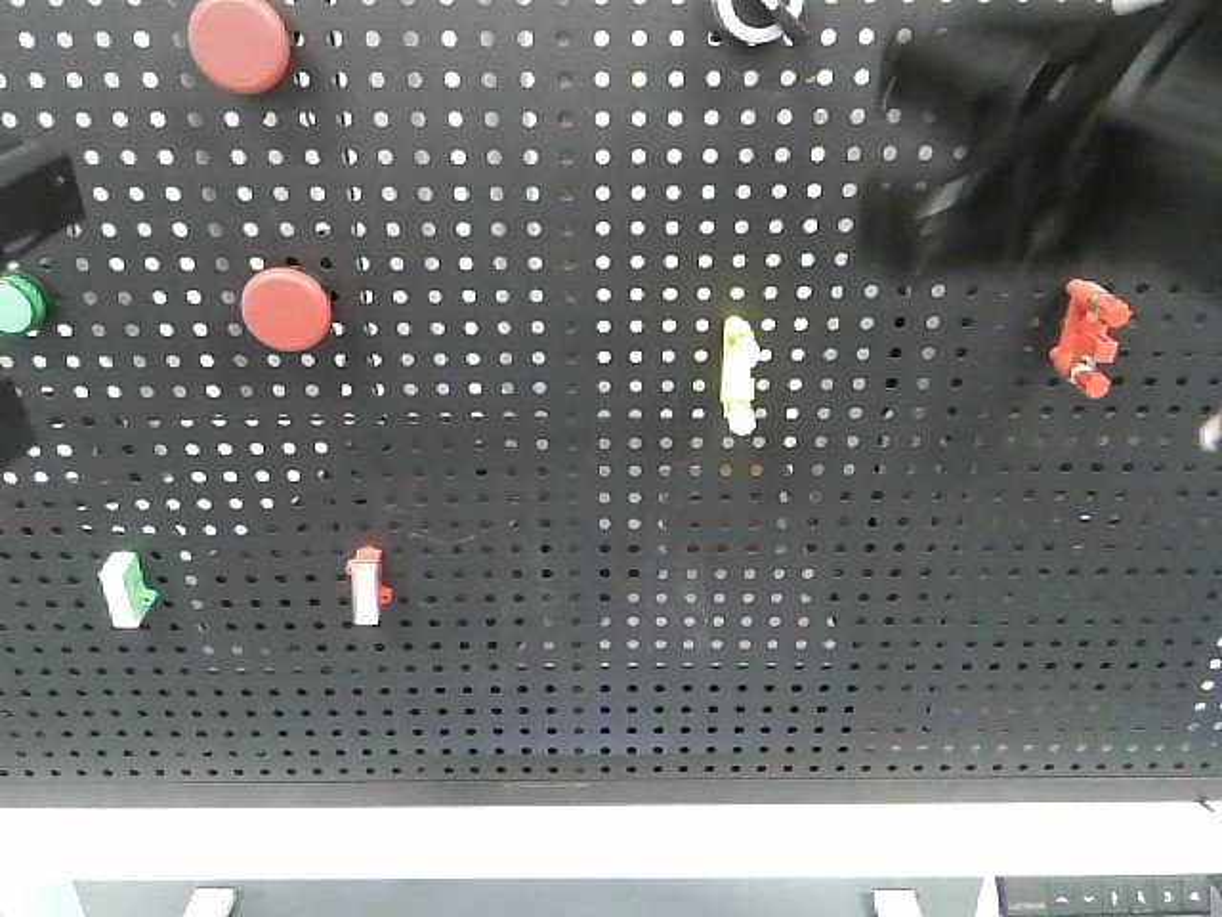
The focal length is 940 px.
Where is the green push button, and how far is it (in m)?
(25, 312), 0.427 m
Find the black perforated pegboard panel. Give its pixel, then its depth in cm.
(436, 404), 46.4 cm
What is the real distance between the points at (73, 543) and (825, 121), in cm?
43.4
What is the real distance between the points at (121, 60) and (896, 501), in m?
0.415
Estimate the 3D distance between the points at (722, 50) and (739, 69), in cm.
1.1
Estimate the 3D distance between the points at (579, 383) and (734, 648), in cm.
18.1
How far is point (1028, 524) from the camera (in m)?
0.503
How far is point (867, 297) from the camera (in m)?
0.445
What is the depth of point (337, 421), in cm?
46.7
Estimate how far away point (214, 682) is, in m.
0.543
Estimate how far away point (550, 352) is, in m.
0.455
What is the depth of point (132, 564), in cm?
49.6
